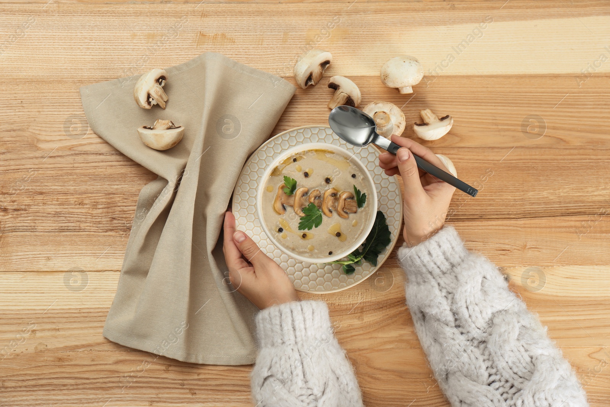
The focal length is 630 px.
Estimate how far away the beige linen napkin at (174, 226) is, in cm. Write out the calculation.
Edges: (207, 52), (205, 364)
True span ≈ 38.7 cm
Span in the image = sqrt((207 - 205)^2 + (364 - 52)^2) = 312 px
Depth = focal length * true span / span in the image = 630 * 38.7 / 312 = 78.1 cm
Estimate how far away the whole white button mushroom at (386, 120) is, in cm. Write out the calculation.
Edges: (374, 101), (399, 136)
True span ≈ 5.3 cm
Span in the image = sqrt((399 - 374)^2 + (136 - 101)^2) = 43 px
Depth = focal length * true span / span in the image = 630 * 5.3 / 43 = 77.7 cm
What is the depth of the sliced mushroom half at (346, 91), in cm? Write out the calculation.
Edges: (330, 100), (361, 100)
True span ≈ 3.9 cm
Span in the image = 361 - 330 = 31 px
Depth = focal length * true span / span in the image = 630 * 3.9 / 31 = 79.3 cm
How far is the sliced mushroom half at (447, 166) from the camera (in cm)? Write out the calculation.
Edges: (437, 153), (456, 177)
True span ≈ 3.8 cm
Span in the image = sqrt((456 - 437)^2 + (177 - 153)^2) = 31 px
Depth = focal length * true span / span in the image = 630 * 3.8 / 31 = 77.2 cm
